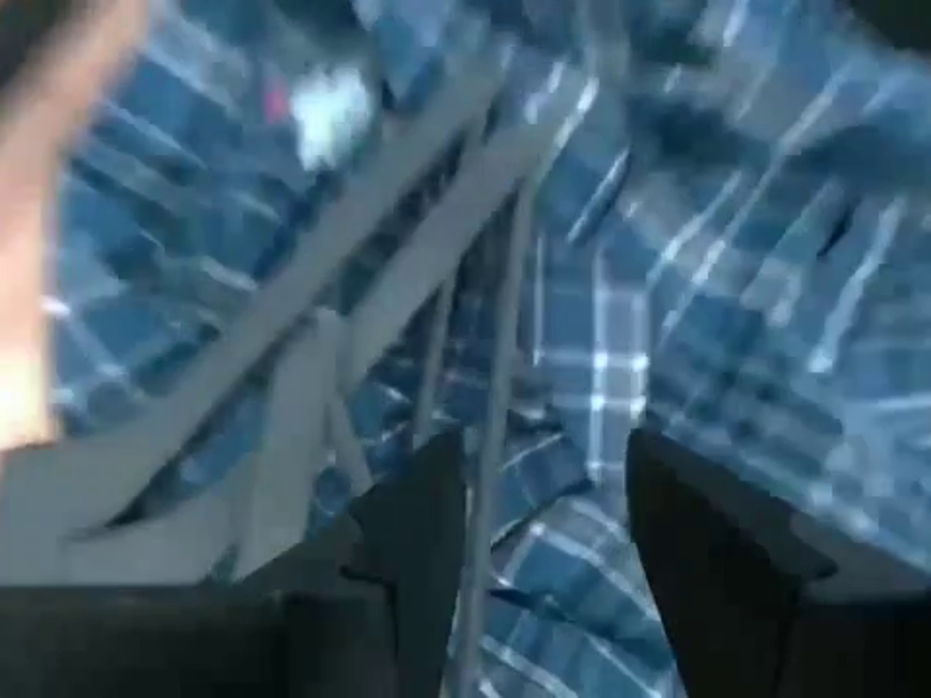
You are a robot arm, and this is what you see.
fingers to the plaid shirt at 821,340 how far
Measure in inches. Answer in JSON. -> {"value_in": 9.2}
